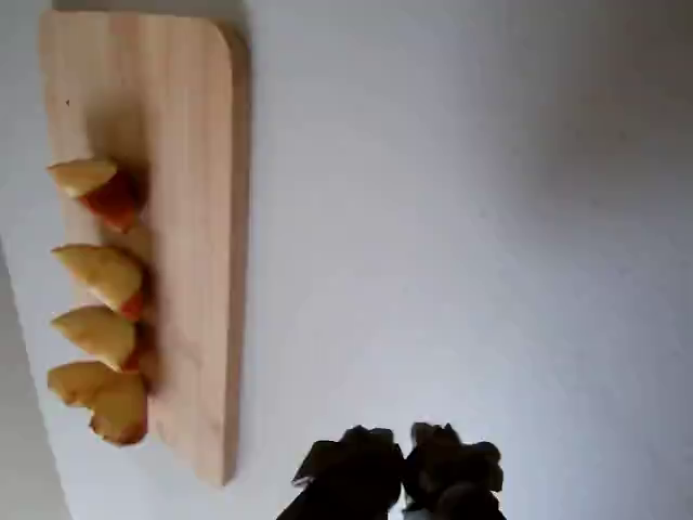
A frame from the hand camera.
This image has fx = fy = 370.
Camera-to-spot at pixel column 470, row 417 range? Answer: 13 centimeters.
Camera-to-spot at pixel column 322, row 129 range? Answer: 13 centimeters.
Camera-to-spot at pixel column 547, row 237 range? Answer: 10 centimeters.
